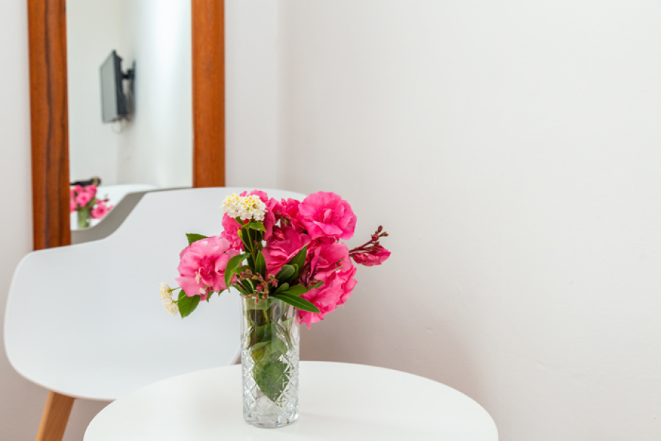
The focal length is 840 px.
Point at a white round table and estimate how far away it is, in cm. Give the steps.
Pixel: (318, 408)
Endpoints: (93, 419), (480, 408)
Size in pixels = sqrt((480 - 93)^2 + (419 - 408)^2) = 387 px
Real size ≈ 47.7 cm
Depth = focal length * real size / size in pixels = 840 * 47.7 / 387 = 103.5 cm
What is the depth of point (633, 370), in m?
1.000
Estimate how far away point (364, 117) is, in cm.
145.3
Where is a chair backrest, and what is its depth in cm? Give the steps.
Pixel: (121, 304)
Endpoints: (13, 365), (303, 196)
Size in pixels = sqrt((303 - 13)^2 + (365 - 196)^2) = 336 px
Real size ≈ 58.8 cm
Depth = focal length * real size / size in pixels = 840 * 58.8 / 336 = 147.0 cm
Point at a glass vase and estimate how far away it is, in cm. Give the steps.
Pixel: (270, 362)
Endpoints: (267, 298), (271, 426)
Size in pixels = sqrt((271 - 267)^2 + (426 - 298)^2) = 128 px
Real size ≈ 14.7 cm
Depth = focal length * real size / size in pixels = 840 * 14.7 / 128 = 96.5 cm
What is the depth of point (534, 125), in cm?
110.2
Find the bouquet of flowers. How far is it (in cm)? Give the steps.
Pixel: (275, 279)
Endpoints: (245, 416), (312, 194)
Size in pixels = sqrt((312 - 245)^2 + (416 - 194)^2) = 232 px
Real size ≈ 26.2 cm
Depth = focal length * real size / size in pixels = 840 * 26.2 / 232 = 94.9 cm
